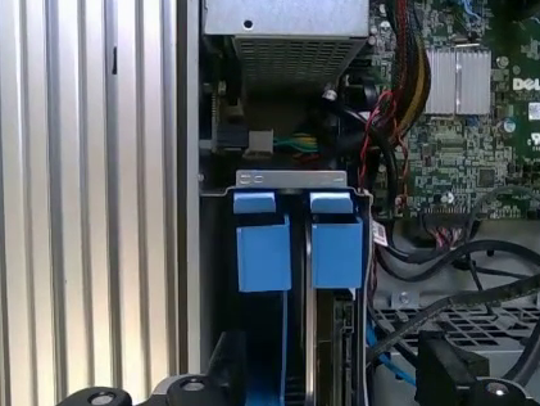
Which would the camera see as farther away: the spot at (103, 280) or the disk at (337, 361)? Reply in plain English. From the camera's viewpoint, the farther of the spot at (103, 280) and the disk at (337, 361) is the spot at (103, 280).
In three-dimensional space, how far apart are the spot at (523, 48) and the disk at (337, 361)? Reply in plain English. The straight-line distance between the spot at (523, 48) and the disk at (337, 361) is 25.4 cm.
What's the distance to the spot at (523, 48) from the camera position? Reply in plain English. The distance between the lens and the spot at (523, 48) is 33.2 cm.
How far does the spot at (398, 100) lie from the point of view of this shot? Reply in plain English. Looking through the camera, the spot at (398, 100) is about 27.3 cm away.
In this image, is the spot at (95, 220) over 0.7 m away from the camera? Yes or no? No.
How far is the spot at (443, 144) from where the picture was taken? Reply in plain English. From the viewpoint of this photo, the spot at (443, 144) is 33.6 cm away.
